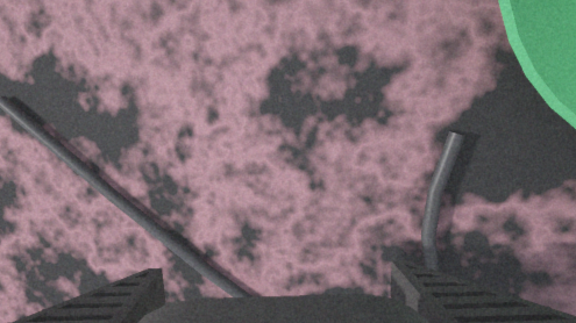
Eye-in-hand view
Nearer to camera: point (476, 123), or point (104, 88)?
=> Point (476, 123)
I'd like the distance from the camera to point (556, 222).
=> 0.165 metres
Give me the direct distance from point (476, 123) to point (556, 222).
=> 0.051 metres
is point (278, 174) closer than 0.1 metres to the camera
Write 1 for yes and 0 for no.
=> 0
